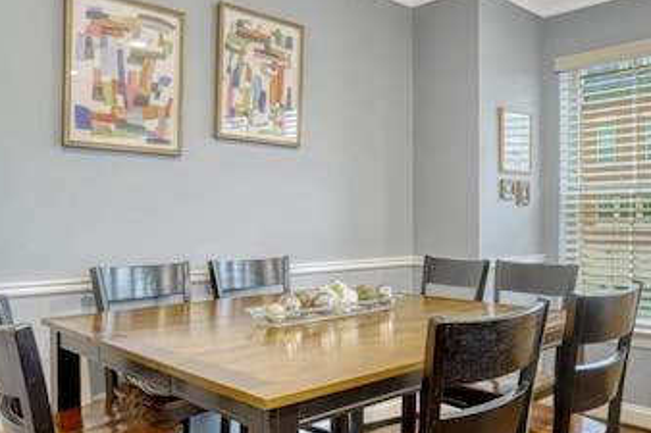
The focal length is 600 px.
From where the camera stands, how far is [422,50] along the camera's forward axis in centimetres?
362

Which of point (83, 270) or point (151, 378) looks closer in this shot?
point (151, 378)

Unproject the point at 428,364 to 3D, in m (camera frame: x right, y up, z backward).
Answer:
(0.21, -0.30, -1.17)

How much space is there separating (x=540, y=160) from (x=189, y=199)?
219 cm

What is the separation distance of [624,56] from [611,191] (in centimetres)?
79

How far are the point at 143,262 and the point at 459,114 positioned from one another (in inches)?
73.3

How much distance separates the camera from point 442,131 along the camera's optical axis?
350 cm

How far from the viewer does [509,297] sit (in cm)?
347

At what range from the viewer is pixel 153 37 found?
2699mm

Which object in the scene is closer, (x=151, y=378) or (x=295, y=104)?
(x=151, y=378)

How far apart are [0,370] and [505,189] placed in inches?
110

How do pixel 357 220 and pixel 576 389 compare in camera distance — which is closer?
pixel 576 389

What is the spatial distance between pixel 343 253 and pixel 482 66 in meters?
1.31

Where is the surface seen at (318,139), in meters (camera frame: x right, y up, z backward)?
(-0.02, 0.41, -3.27)

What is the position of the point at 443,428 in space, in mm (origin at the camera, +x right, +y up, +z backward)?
(244, -433, -1193)

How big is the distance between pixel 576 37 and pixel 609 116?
550 mm

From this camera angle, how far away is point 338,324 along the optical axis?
1919 mm

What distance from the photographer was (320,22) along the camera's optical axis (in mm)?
3266

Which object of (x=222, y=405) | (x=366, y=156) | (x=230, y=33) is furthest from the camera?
(x=366, y=156)

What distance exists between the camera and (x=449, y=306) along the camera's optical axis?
2250 mm

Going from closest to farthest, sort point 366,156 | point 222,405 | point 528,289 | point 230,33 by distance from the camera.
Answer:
point 222,405
point 528,289
point 230,33
point 366,156

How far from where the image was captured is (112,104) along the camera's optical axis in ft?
8.53

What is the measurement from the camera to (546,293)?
2.42m
